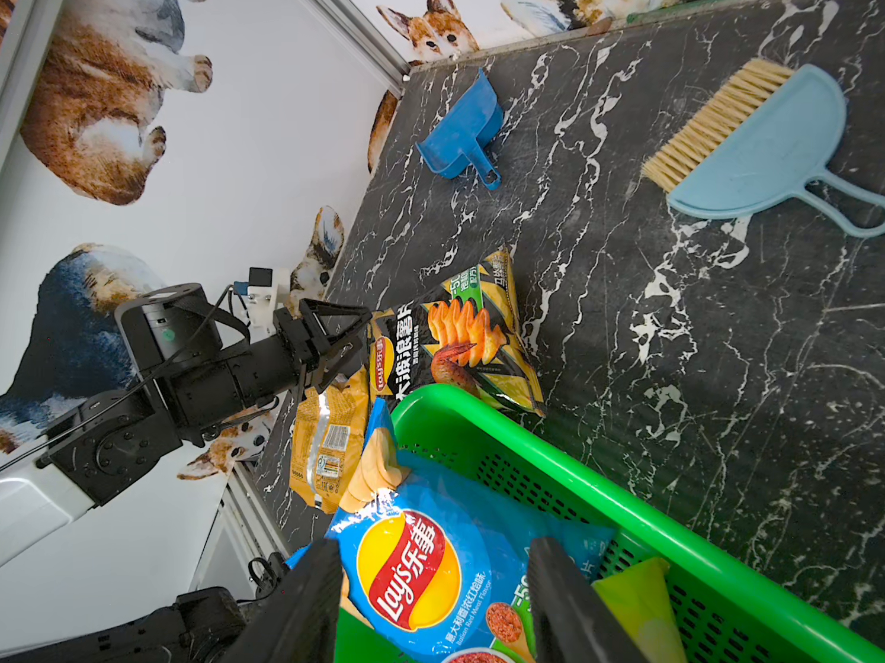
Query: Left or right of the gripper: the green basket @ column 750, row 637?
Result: right
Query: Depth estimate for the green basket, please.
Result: 24.4 centimeters
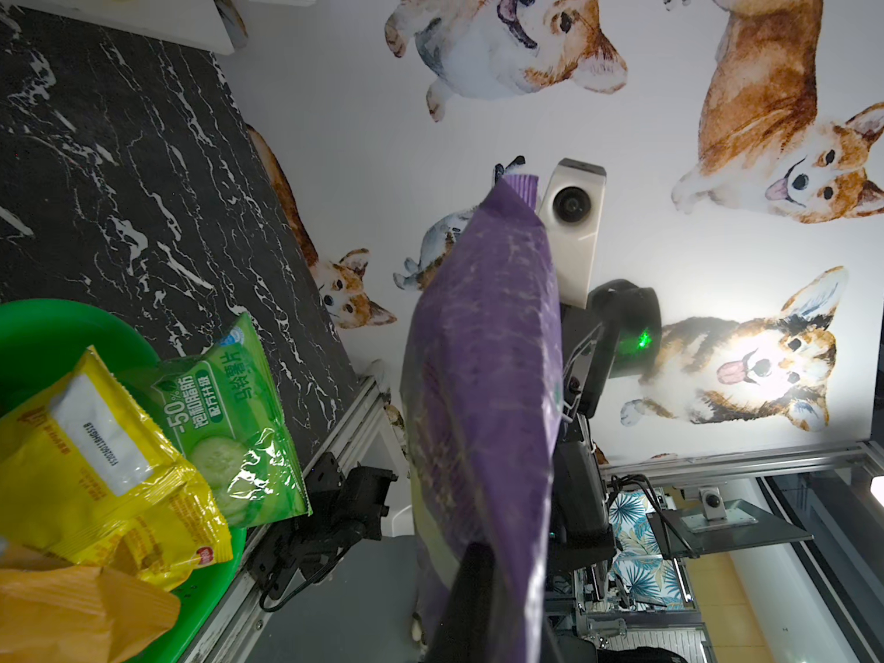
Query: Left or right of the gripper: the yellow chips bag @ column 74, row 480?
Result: left
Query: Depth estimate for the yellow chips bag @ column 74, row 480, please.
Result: 20.9 centimeters
